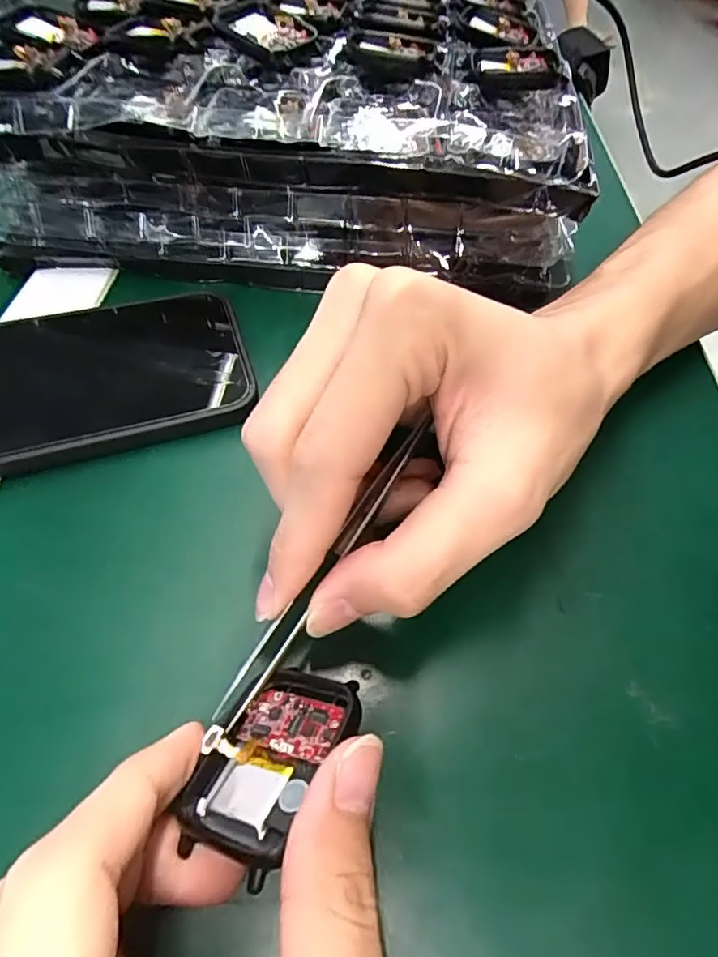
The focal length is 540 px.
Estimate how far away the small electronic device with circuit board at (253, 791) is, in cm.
13.8
